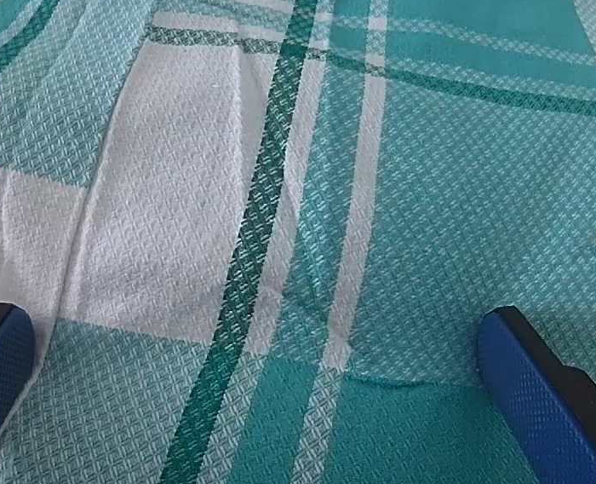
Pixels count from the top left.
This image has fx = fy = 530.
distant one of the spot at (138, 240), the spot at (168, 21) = spot at (168, 21)
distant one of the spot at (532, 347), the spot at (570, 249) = spot at (570, 249)
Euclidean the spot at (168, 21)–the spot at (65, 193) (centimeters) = 5.7
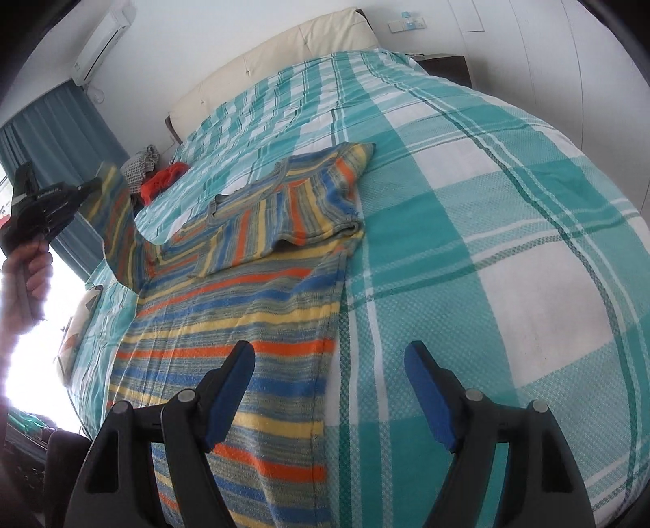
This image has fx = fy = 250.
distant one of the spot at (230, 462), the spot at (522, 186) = spot at (522, 186)
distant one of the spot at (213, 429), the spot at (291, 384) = spot at (291, 384)
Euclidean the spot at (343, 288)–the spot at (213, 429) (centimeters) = 13.6
